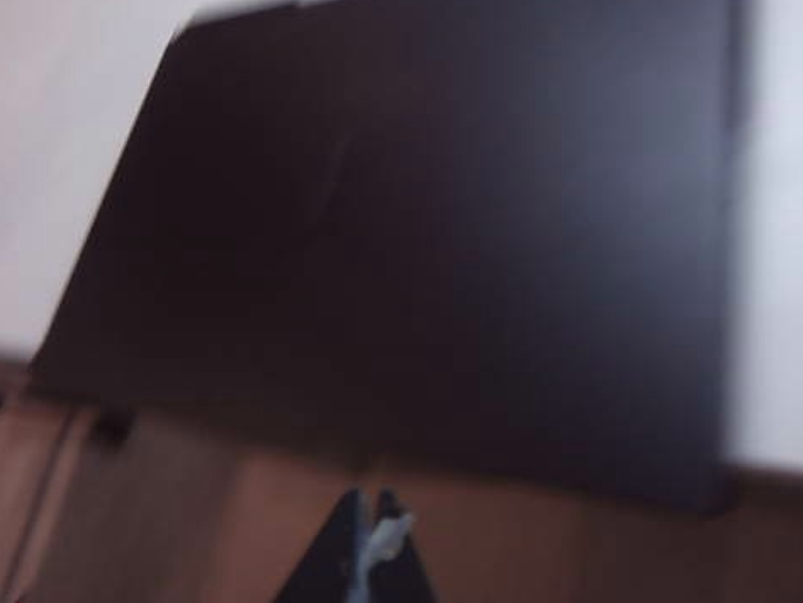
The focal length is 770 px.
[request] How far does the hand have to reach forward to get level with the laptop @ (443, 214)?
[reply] Roughly 21.3 centimetres ahead of the tips.
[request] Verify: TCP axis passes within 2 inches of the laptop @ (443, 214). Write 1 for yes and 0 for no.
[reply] 0
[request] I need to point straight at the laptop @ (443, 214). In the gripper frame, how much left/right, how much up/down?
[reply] Go 0.8 centimetres right and 9.8 centimetres down.
